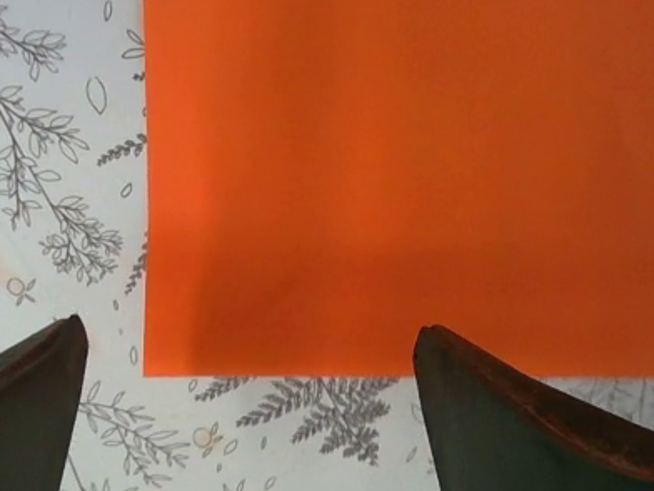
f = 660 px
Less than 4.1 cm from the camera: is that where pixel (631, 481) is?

no

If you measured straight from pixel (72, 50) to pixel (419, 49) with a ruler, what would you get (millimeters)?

100 mm

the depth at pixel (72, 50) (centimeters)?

18.1 cm

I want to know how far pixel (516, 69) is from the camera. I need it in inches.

7.8 in

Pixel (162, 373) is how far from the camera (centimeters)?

21.9 cm

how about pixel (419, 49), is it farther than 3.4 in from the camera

yes

